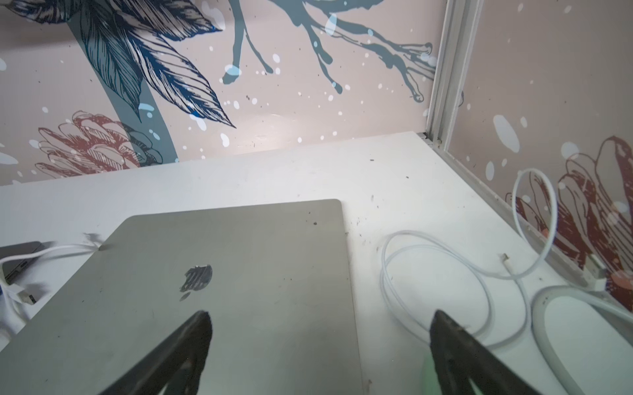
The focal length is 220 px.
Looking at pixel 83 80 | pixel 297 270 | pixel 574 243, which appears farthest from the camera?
pixel 83 80

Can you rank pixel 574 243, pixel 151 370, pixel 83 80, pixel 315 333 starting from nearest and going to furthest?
pixel 151 370 → pixel 315 333 → pixel 574 243 → pixel 83 80

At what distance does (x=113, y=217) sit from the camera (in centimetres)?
33.6

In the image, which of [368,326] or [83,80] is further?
[83,80]

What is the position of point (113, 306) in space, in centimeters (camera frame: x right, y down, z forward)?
(-19.1, 9.7, 20.9)

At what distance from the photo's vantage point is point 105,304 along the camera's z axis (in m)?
0.211

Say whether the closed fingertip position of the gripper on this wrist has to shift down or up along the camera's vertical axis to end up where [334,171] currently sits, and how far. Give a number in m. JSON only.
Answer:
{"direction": "up", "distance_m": 0.089}

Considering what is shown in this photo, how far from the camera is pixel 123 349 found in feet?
0.586

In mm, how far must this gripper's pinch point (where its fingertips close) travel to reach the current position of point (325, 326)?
94

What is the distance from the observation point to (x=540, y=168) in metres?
0.295

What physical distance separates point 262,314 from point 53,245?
332 mm

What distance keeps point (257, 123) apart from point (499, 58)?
0.434m

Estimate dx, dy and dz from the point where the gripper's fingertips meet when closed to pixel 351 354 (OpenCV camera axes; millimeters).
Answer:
(25, 56, 65)

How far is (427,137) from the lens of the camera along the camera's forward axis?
0.499 m

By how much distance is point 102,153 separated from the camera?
484mm

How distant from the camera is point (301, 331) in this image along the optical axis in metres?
0.175

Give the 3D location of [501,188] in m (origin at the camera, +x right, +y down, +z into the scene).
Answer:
(0.297, -0.011, 0.355)

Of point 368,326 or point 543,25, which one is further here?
point 543,25

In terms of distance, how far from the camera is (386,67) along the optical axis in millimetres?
453

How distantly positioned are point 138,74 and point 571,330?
67.1 centimetres

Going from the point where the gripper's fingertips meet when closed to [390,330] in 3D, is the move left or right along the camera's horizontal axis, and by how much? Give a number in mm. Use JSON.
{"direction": "right", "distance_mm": 59}

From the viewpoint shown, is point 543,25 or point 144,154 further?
point 144,154

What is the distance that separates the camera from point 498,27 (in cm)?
33.0

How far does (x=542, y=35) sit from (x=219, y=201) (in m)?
0.476

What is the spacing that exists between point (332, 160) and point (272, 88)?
7.70 inches

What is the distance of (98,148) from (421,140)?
0.678 m

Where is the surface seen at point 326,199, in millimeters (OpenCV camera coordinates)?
(14, 5, 299)
